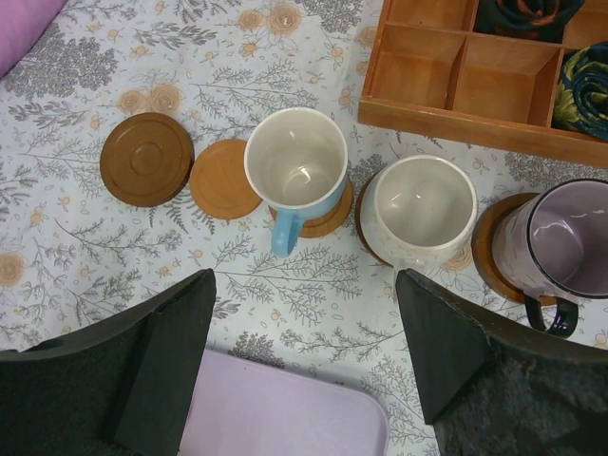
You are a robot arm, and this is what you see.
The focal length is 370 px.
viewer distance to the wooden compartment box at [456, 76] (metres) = 0.361
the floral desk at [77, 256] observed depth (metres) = 0.416
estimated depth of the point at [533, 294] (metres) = 0.329
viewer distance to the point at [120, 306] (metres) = 0.401
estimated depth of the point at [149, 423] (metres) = 0.089
